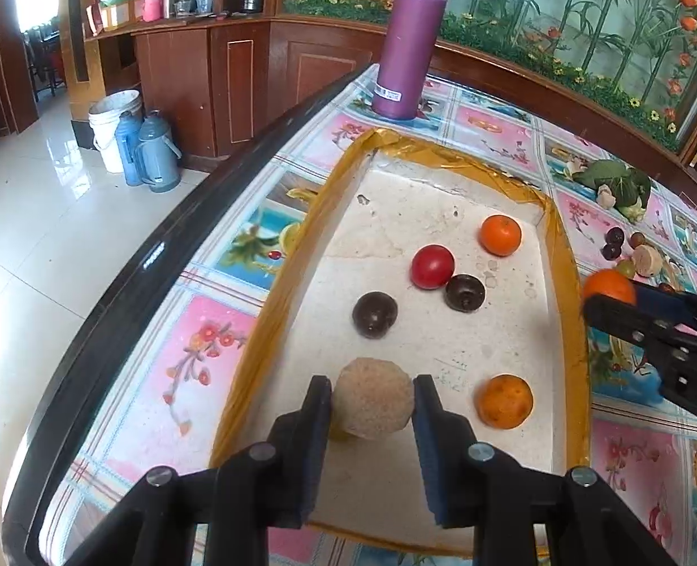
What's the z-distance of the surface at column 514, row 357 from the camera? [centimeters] 21.3 centimeters
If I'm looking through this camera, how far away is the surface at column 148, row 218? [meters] 1.294 meters
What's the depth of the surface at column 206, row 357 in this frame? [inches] 7.4 inches
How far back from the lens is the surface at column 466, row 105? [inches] 18.6 inches
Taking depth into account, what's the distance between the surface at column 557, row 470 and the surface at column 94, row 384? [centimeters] 28.5 centimeters
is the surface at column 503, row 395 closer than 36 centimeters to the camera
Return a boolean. True
